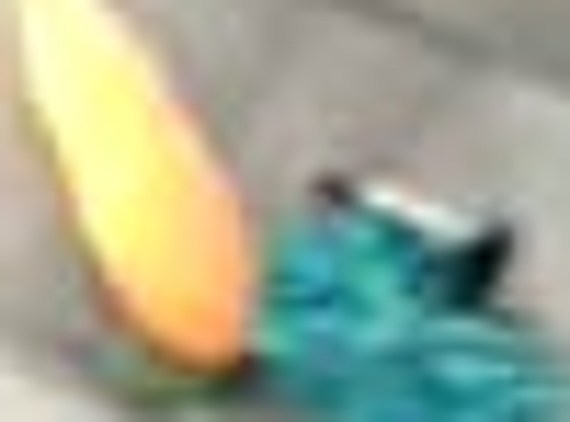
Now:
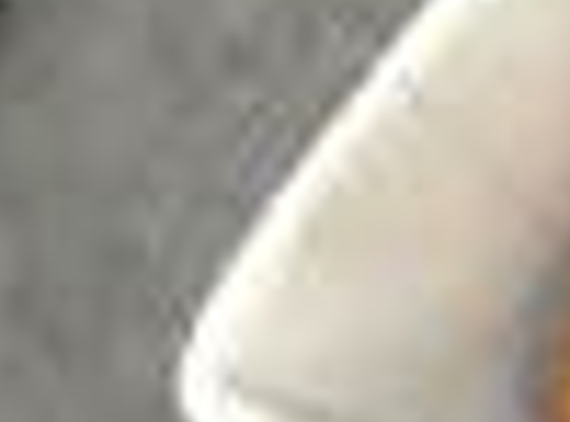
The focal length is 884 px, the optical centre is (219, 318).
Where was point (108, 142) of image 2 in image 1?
out of view
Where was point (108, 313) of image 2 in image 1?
out of view
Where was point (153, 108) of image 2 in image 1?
hidden
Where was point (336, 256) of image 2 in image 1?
out of view
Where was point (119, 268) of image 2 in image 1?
out of view
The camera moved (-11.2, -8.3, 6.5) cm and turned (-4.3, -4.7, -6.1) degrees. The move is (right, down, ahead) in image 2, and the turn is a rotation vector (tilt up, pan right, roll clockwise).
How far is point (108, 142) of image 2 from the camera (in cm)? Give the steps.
In image 1: out of view, so can't triangulate
Depth ~ 162.4 cm
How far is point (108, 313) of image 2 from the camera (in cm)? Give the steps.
In image 1: out of view, so can't triangulate
Depth ~ 152.8 cm
